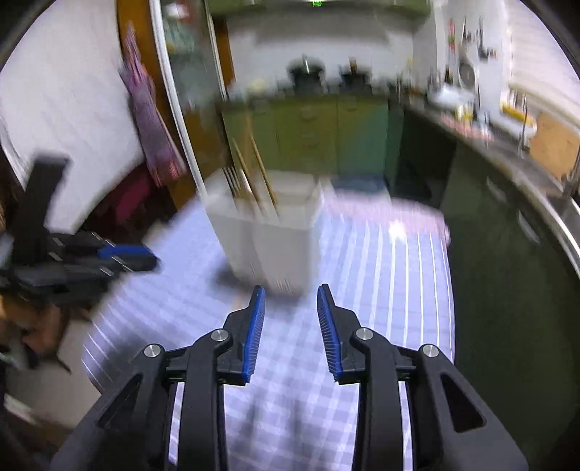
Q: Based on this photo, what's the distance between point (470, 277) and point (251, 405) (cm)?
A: Estimated: 88.1 centimetres.
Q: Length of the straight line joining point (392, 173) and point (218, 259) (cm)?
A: About 160.2 centimetres.
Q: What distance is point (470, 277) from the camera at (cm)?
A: I'd estimate 65.2 centimetres.
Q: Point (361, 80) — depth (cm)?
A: Maybe 140.0 centimetres.
